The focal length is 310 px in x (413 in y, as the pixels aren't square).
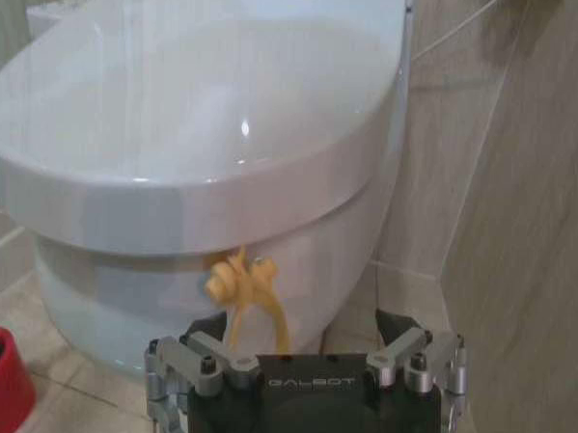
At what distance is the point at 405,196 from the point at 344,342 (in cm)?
32.8

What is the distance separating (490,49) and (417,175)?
250 mm

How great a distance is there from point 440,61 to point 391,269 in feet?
1.375

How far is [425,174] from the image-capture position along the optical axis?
30.63 inches

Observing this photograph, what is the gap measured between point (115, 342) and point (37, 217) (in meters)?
0.077

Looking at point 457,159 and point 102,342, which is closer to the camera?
point 102,342

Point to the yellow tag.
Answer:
(244, 284)

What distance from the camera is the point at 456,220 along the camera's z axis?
31.37 inches

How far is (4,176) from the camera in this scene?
180mm

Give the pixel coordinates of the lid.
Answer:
[201,106]

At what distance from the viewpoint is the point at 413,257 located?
853 millimetres

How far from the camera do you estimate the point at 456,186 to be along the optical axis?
30.29 inches

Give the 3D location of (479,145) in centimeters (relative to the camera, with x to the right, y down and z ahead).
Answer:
(45.0, -12.7, 73.0)

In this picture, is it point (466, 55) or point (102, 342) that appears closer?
point (102, 342)

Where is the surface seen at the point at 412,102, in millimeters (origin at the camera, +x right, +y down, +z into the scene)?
(293, -203, 738)

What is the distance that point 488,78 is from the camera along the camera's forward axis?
68.7 centimetres

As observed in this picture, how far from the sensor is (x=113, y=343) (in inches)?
8.32

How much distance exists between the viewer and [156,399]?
5.46 inches
